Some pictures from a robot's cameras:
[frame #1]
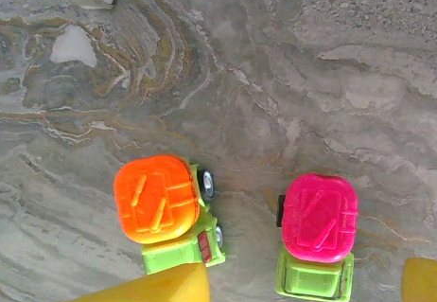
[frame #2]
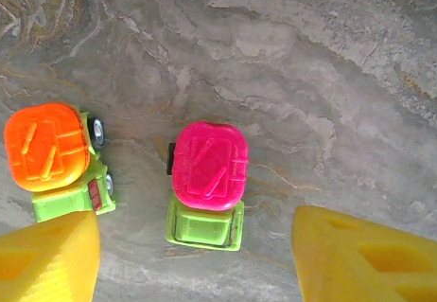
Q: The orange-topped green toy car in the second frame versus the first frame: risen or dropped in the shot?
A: Risen.
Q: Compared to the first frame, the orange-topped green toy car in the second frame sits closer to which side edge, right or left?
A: Left.
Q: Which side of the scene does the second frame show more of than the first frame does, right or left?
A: Right.
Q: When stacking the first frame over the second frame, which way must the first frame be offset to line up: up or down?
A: Up.
